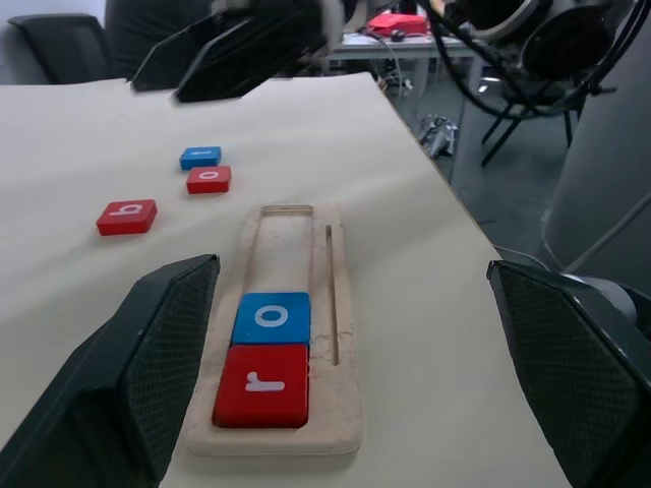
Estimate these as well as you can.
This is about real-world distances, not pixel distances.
The distance from pixel (x=565, y=440) to pixel (x=418, y=273) is 148 millimeters.
Of the two, pixel (x=510, y=311) and pixel (x=607, y=50), the one nearest the camera is pixel (x=510, y=311).
From the lens, pixel (x=188, y=211) is about 281 millimeters away.
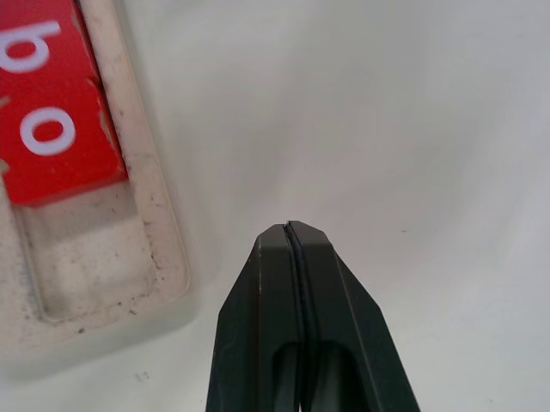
The distance from pixel (x=134, y=41) to pixel (x=296, y=251) is 94 millimeters.
Of the two, pixel (x=416, y=228) and pixel (x=296, y=251), the one nearest the camera is pixel (x=296, y=251).
From the lens, pixel (x=149, y=379) is about 104 millimeters away.
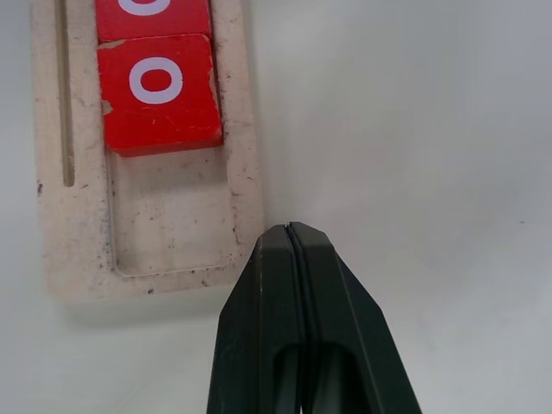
The distance from pixel (x=310, y=279) to pixel (x=106, y=65) is 83 millimeters.
Of the two, pixel (x=310, y=279) and pixel (x=178, y=156), the one nearest the camera is pixel (x=310, y=279).
From the lens, pixel (x=106, y=65) is about 96 millimeters away.
